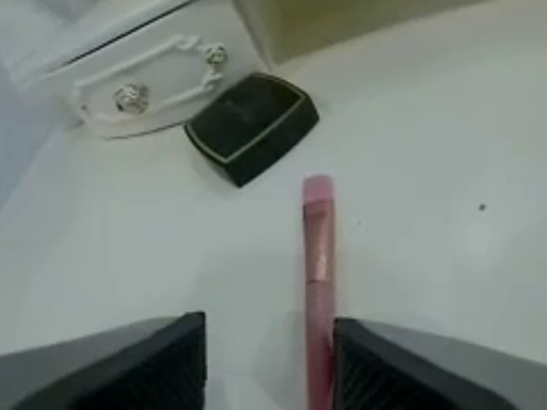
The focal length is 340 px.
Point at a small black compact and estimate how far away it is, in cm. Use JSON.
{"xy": [251, 128], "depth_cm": 18.7}
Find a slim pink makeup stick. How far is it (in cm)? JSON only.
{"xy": [320, 288], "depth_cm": 12.2}
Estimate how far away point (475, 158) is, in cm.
13.9
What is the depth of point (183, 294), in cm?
15.1
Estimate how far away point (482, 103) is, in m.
0.157
